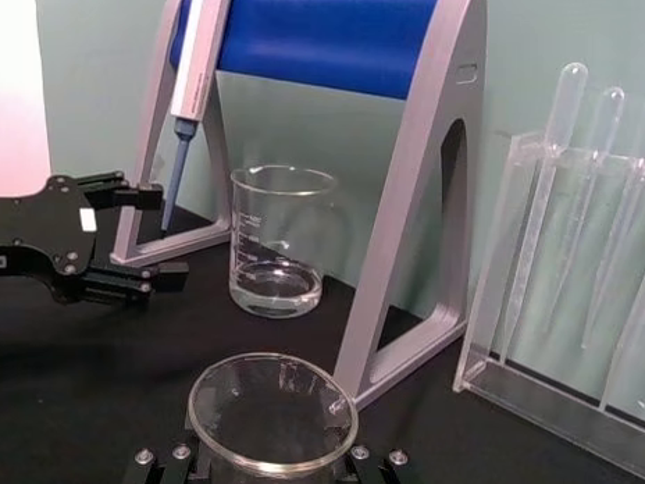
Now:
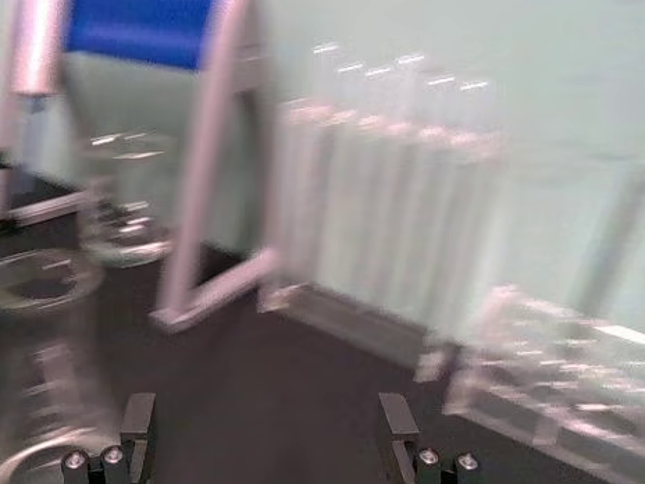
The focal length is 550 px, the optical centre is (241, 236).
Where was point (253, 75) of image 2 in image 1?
[463, 103]
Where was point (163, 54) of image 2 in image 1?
[350, 75]
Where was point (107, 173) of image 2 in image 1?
[266, 211]
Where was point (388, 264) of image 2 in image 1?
[623, 344]
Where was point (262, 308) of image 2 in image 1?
[450, 385]
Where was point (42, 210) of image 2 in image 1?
[178, 244]
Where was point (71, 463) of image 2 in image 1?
on the gripper
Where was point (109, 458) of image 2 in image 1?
on the gripper
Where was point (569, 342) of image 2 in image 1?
out of view
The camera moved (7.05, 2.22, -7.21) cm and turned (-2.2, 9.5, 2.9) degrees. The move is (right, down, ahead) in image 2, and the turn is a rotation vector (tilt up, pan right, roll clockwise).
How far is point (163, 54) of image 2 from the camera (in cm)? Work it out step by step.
In image 1: (350, 75)
Lens distortion: small
With the camera's turn undone = (350, 75) rotated by (2.2, -9.5, -2.9) degrees = (249, 52)
Parallax in x = 249 - 163 = 86 px
Pixels from centre = 249 - 241 = 8 px
Depth = (focal length × move right - pixels from centre × move ahead) / parallax = (550 × 7.05 - 8 × (-7.21)) / 86 = (3877.5 - (-57.68)) / 86 = 3935.18 / 86 = 45.8 cm
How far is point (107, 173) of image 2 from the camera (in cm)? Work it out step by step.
In image 1: (266, 211)
Lens distortion: small
With the camera's turn undone = (266, 211) rotated by (2.2, -9.5, -2.9) degrees = (173, 191)
Parallax in x = 173 - 107 = 66 px
Pixels from centre = 173 - 241 = -68 px
Depth = (focal length × move right - pixels from centre × move ahead) / parallax = (550 × 7.05 - (-68) × (-7.21)) / 66 = (3877.5 - 490.28) / 66 = 3387.22 / 66 = 51.3 cm
